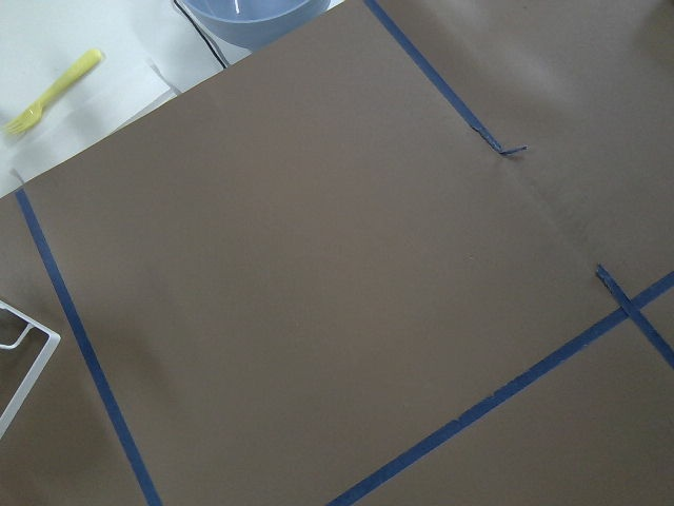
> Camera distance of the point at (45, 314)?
43.4 centimeters
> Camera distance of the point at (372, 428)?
38.3 centimeters
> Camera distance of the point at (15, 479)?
39.4 centimeters
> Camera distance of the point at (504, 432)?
37.3 centimeters
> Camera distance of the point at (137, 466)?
38.9 centimeters
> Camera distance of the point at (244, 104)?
47.9 centimeters
